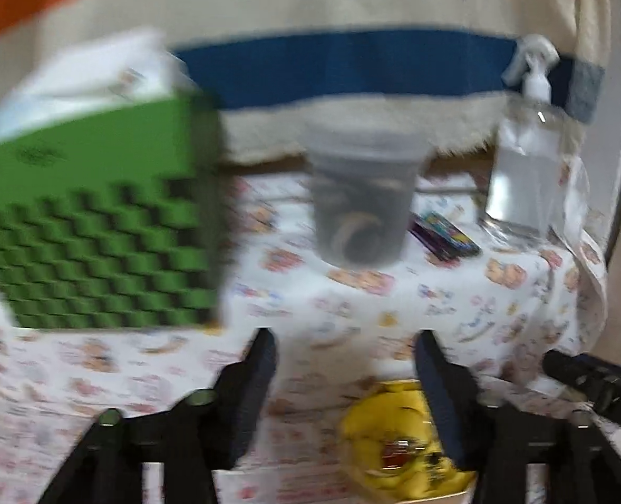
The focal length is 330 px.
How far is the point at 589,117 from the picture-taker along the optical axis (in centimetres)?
20.7

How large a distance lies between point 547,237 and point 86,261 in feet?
1.34

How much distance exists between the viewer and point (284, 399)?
0.873ft

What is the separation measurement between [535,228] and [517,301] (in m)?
0.09

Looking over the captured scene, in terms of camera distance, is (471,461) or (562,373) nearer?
(471,461)

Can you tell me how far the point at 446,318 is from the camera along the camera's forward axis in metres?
0.24

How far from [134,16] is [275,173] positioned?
0.657 feet

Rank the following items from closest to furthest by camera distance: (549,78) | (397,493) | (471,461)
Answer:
(471,461) < (397,493) < (549,78)

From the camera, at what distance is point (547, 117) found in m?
0.23

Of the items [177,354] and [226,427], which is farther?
[177,354]

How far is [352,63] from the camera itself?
0.24m

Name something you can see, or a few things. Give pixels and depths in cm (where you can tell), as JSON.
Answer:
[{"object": "green checkered box", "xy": [96, 227], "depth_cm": 14.8}, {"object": "translucent cup", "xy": [362, 196], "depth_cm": 21.8}, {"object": "clear pump bottle", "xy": [529, 159]}]

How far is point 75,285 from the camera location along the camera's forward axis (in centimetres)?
16.2

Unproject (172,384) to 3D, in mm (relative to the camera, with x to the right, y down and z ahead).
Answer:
(-115, 108, 233)

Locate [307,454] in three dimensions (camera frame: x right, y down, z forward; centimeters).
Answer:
(-0.6, 17.4, 24.0)

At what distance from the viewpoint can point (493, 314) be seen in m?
0.26

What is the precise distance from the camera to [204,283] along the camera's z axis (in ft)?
0.58

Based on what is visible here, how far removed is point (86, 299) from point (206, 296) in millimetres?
83
